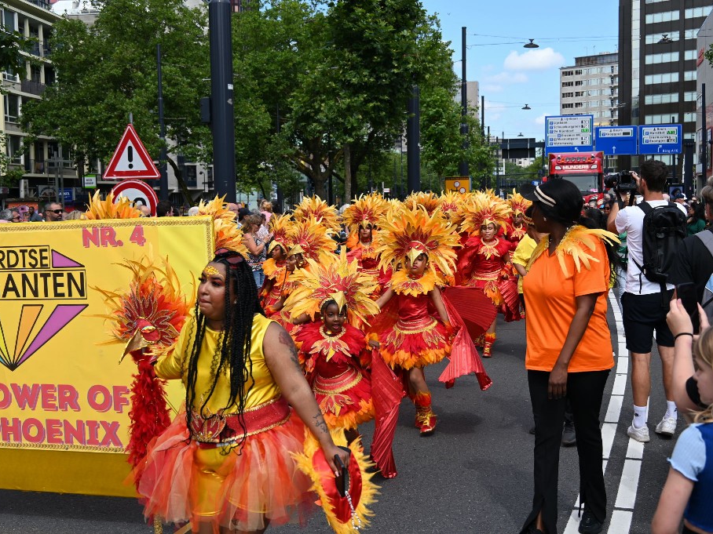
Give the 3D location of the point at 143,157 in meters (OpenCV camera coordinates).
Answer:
(-2.55, -1.32, 10.19)

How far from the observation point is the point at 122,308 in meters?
4.42

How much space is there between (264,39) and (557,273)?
45.8 m

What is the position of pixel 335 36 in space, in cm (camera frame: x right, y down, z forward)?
(-40, -443, 1637)

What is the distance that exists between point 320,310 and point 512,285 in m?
5.88

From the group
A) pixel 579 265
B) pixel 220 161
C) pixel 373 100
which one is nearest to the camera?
pixel 579 265

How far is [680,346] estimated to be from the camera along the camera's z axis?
3068 mm

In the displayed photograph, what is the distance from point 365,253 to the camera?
11.2 metres

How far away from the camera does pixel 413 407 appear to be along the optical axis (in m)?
8.54

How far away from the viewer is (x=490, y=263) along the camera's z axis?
38.7 feet

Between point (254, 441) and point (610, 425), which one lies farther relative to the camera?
point (610, 425)

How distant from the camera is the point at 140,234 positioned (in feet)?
16.8

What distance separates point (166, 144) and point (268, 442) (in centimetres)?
3562

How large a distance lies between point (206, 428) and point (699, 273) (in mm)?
3694

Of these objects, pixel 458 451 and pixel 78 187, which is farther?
pixel 78 187

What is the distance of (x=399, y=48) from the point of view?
16270 mm

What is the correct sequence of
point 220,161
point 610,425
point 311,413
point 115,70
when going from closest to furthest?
point 311,413, point 610,425, point 220,161, point 115,70

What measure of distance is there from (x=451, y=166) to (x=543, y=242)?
29991 mm

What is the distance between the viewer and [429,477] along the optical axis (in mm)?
6253

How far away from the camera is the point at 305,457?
3.61m

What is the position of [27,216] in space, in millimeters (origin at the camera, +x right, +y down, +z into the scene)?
(-9758, -1492, 25283)

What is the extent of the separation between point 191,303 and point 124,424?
0.93 meters

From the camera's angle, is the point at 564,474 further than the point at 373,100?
No
